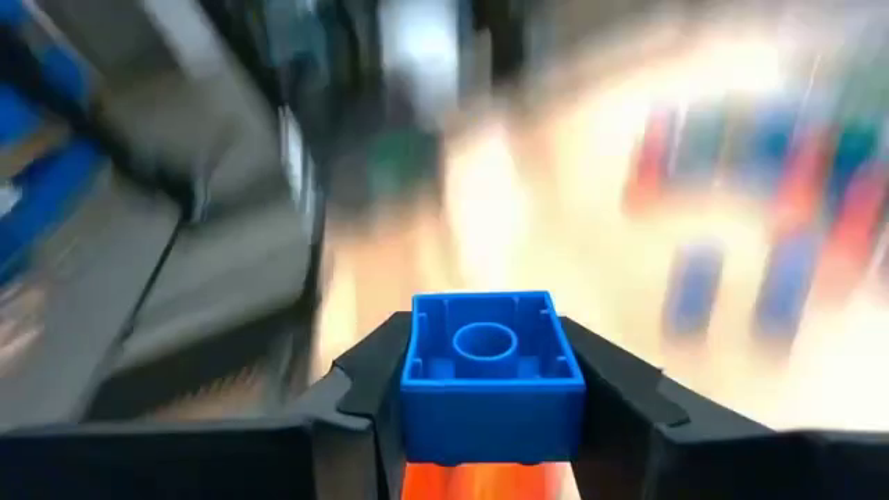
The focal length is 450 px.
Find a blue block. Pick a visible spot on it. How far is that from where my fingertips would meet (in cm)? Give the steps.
Where the fingertips would meet: pixel (491, 330), depth ≈ 10.9 cm
Blue block: pixel (492, 379), depth ≈ 8.5 cm
Forward = object depth - fingertip depth = 8.5 - 10.9 = -2.4 cm
Right of the fingertips ≈ -0.2 cm
Down from the fingertips ≈ 0.5 cm
Straight-line distance = sqrt(forward^2 + right^2 + down^2) = sqrt((-2.4)^2 + (-0.2)^2 + 0.5^2) = 2.5 cm
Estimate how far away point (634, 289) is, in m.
0.413
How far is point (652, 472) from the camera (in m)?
0.064
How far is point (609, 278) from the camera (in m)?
0.431
